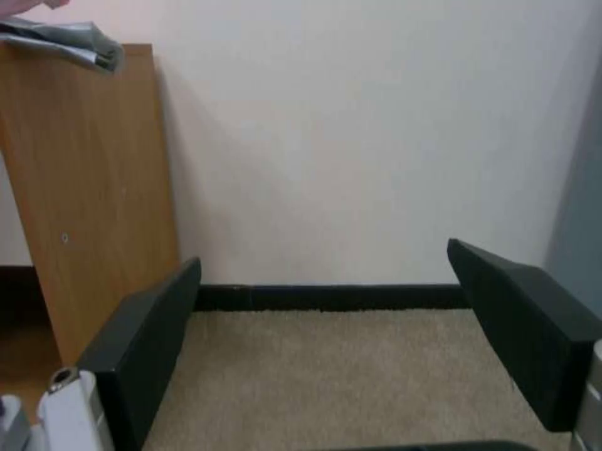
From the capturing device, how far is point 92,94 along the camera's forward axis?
0.391 meters

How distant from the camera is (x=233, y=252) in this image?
27.50 inches

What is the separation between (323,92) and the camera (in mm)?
596

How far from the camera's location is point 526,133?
24.64 inches

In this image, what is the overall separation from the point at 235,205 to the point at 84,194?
311 millimetres

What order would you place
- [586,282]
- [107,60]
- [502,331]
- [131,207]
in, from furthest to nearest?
[586,282], [131,207], [107,60], [502,331]

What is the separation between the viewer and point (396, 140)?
62.7 centimetres

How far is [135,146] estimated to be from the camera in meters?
0.498

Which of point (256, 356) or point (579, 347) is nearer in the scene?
point (579, 347)

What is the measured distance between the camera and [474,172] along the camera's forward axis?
65.0 cm

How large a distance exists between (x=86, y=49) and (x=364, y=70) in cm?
45.0

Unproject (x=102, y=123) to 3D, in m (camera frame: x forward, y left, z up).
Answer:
(0.414, 0.273, 0.105)

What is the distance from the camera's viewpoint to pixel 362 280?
727mm

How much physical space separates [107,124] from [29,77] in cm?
12.4

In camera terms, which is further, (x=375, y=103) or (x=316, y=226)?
(x=316, y=226)

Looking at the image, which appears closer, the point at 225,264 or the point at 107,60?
the point at 107,60

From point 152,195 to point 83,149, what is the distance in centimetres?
18.4

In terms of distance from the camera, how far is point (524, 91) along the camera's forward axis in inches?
23.65

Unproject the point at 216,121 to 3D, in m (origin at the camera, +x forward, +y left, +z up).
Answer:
(0.609, 0.173, 0.157)

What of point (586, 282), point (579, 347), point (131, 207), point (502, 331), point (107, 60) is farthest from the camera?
point (586, 282)

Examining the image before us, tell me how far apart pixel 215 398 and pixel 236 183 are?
31.9 centimetres

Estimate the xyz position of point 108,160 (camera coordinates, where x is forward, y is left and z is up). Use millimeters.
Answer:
(427, 274, 69)

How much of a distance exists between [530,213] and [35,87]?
0.868 meters
